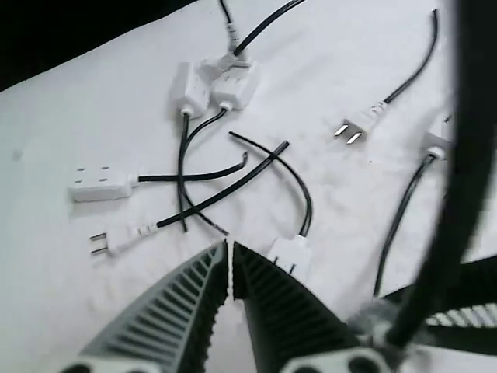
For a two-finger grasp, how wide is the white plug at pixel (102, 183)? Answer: 2.8 cm
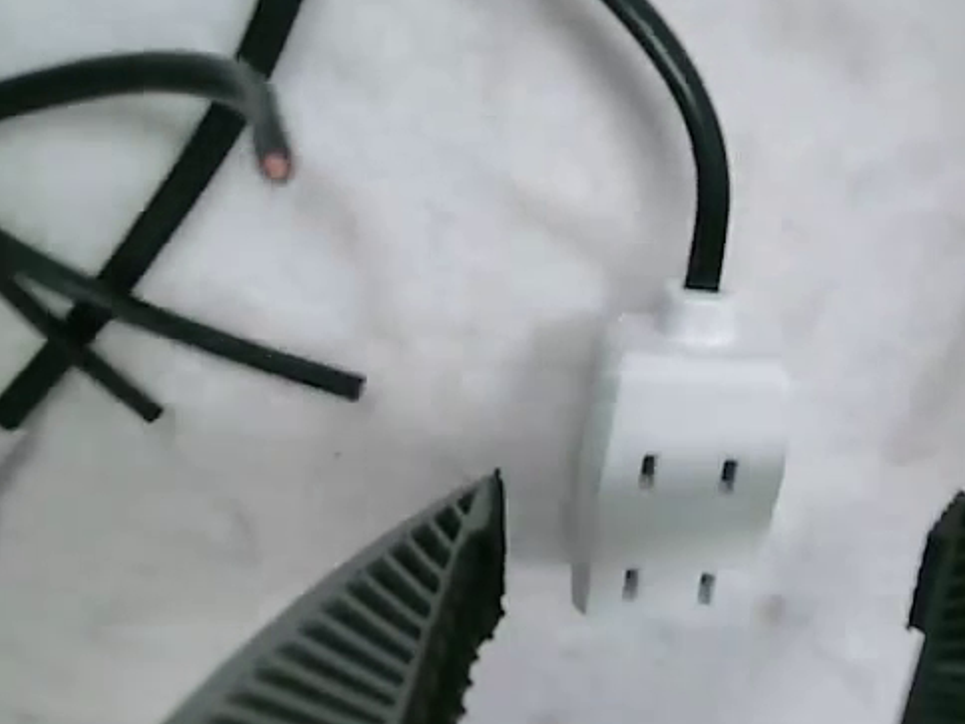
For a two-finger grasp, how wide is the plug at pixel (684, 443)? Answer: 3.2 cm
